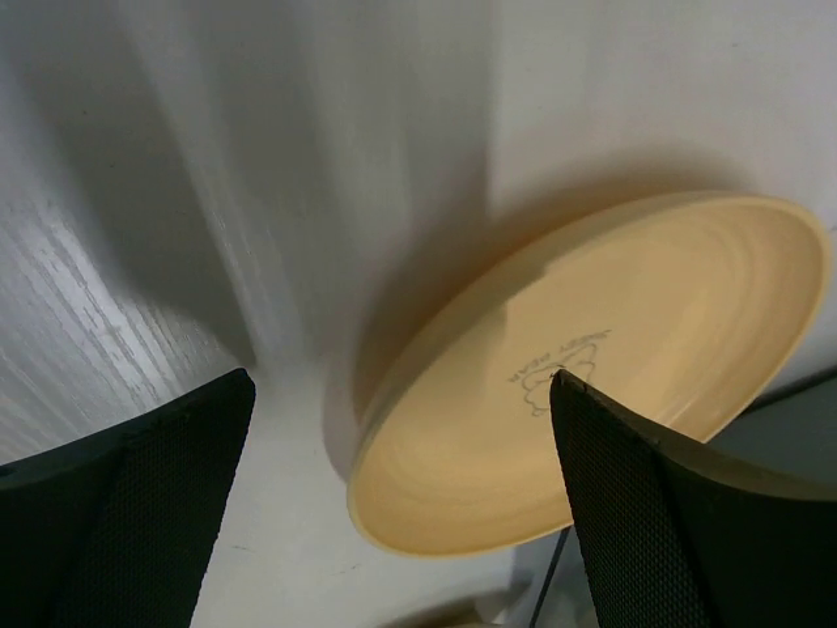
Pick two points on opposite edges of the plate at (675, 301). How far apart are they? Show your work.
Real span ≈ 17.8 cm
Opposite edges: (349, 506), (816, 221)
Span in the image = √((816 − 349)² + (506 − 221)²) = 547 px
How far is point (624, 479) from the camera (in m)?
0.09
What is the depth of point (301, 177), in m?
0.12
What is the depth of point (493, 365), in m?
0.19
